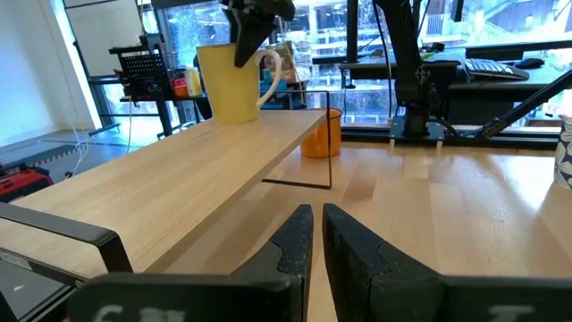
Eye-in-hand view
jaw tip to the mug at pixel column 231, row 81 distance (meters) ... 0.371
